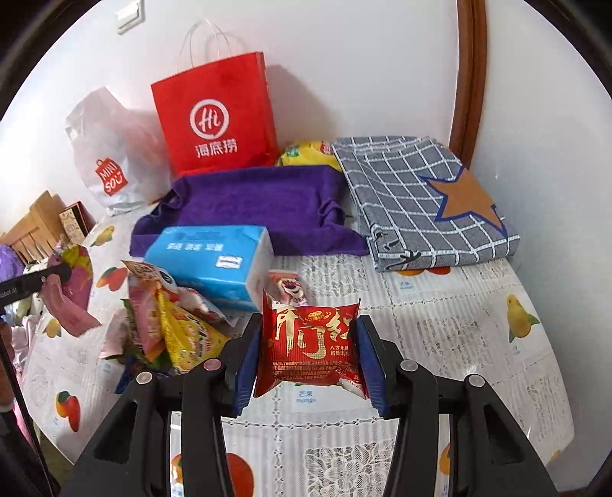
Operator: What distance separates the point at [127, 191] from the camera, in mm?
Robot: 404 millimetres
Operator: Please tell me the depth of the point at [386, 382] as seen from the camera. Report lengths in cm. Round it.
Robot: 7 centimetres
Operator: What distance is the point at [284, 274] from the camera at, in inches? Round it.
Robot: 11 inches
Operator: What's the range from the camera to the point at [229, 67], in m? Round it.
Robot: 0.29 metres
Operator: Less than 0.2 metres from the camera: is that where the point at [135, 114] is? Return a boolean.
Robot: false
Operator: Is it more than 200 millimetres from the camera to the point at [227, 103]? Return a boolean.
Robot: true
